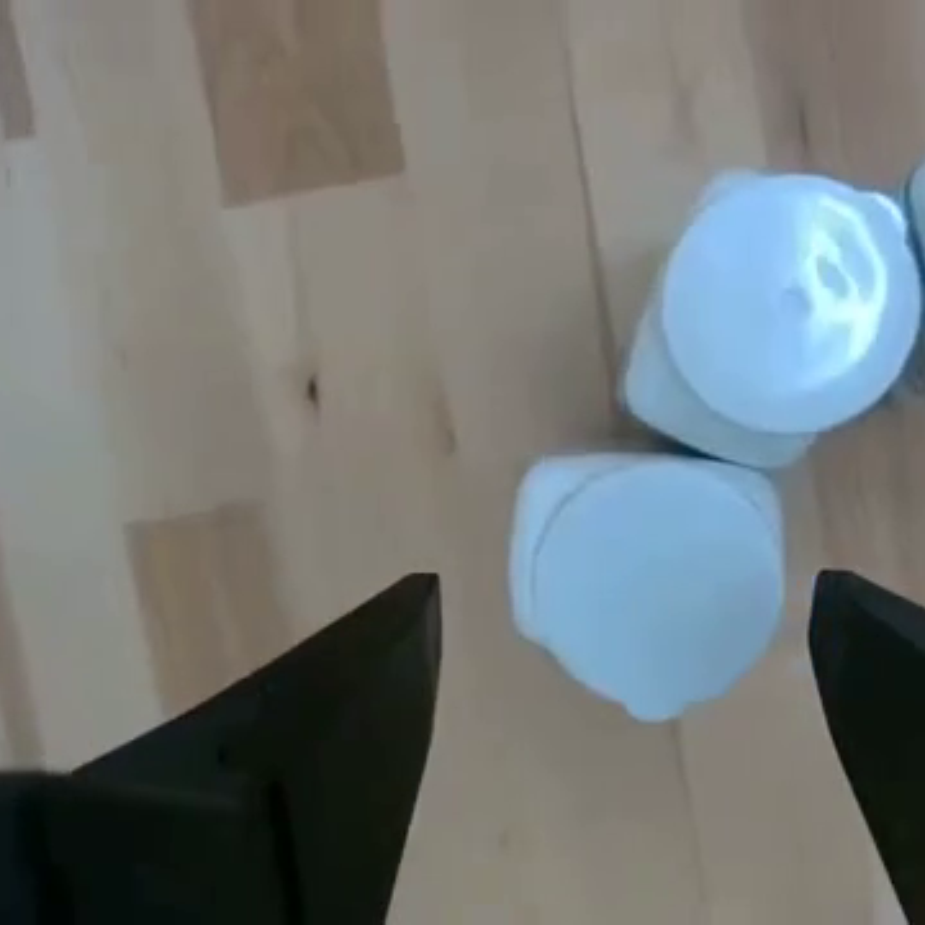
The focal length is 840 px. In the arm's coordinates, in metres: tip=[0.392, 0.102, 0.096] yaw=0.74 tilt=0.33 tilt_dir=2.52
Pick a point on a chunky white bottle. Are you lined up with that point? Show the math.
Chunky white bottle: pixel (643, 540)
Going straight down, the gripper lands at: (633, 592)
Offset right in the picture ~ 0.001 m
Offset up in the picture ~ 0.007 m
Picture right, in the arm's axes = (cos(yaw), sin(yaw)) = (cos(0.74), sin(0.74)) = (0.738, 0.674)
Picture up, in the arm's axes = (-sin(yaw), cos(yaw)) = (-0.674, 0.738)
Move = offset right * picture right + offset up * picture up = 0.001 * (0.738, 0.674) + 0.007 * (-0.674, 0.738) = (-0.004, 0.006) m
Goal = tip + move = (0.392, 0.102) + (-0.004, 0.006) = (0.388, 0.108) m
Length of the move = sqrt((-0.004)**2 + 0.006**2) = 0.007 m
Lined up (within 0.02 m)? 0.007 < 0.02, so yes
